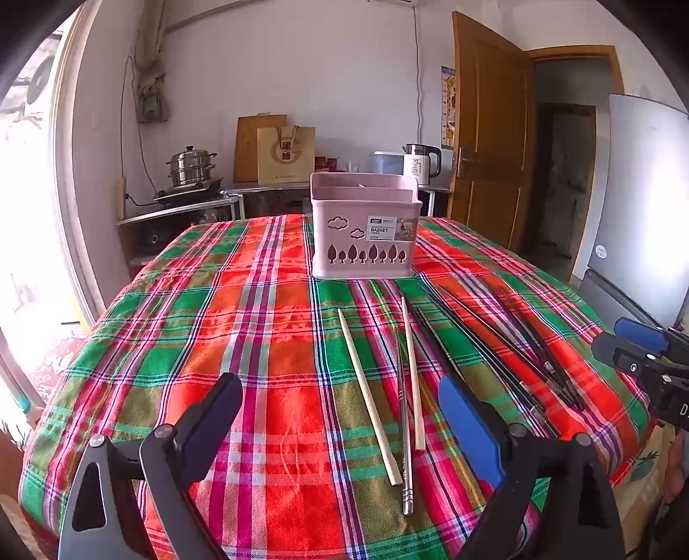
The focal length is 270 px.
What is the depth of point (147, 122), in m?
1.062
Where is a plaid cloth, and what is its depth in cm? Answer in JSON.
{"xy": [295, 481], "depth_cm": 13.3}
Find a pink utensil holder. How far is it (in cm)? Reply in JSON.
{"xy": [364, 214], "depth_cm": 32.3}
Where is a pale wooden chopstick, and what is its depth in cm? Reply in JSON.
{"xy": [391, 465], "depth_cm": 14.1}
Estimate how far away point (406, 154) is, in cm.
122.1
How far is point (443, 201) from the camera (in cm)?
137.0
